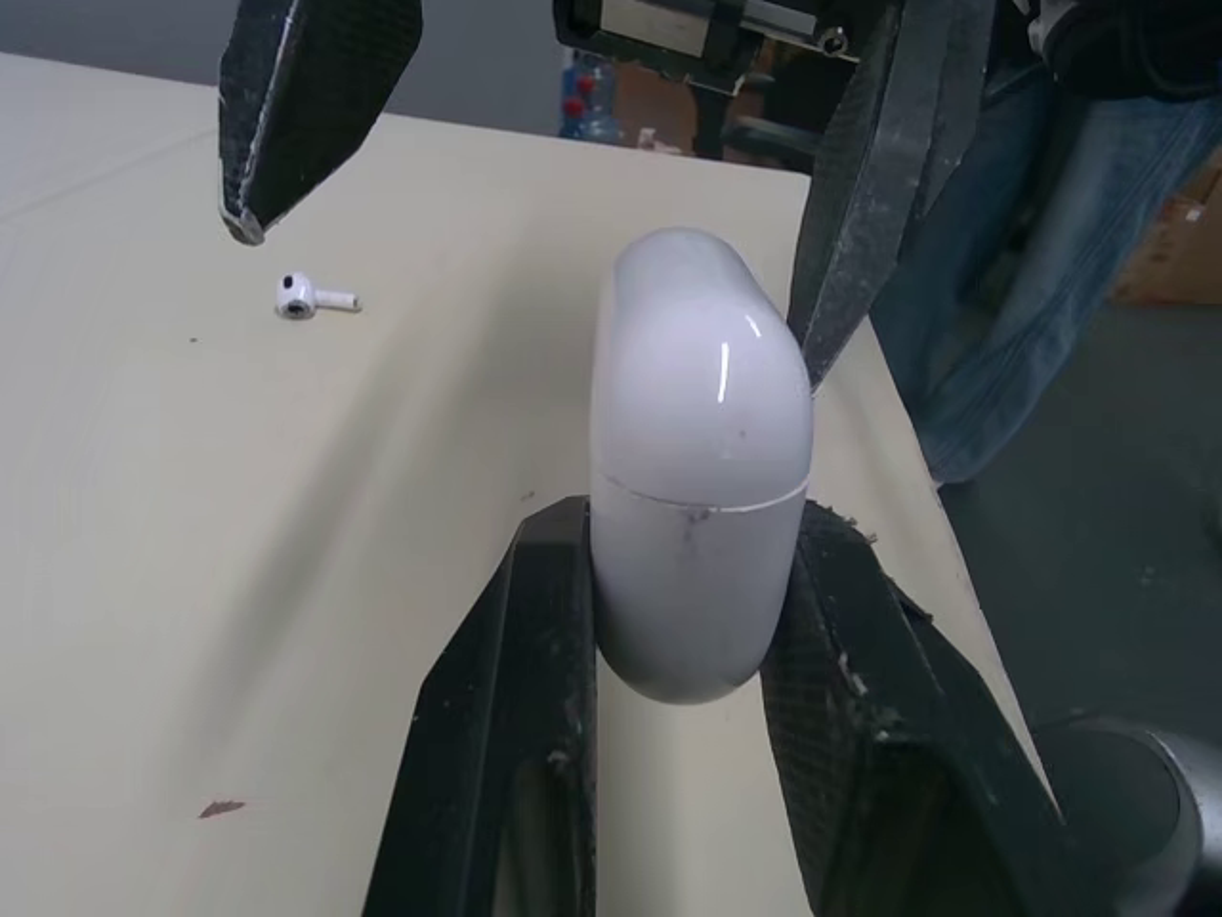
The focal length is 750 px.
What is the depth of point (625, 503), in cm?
6.7
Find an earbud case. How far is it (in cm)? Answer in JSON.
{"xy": [701, 497], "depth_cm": 6.3}
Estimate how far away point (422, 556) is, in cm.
19.2
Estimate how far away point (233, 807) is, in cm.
13.6
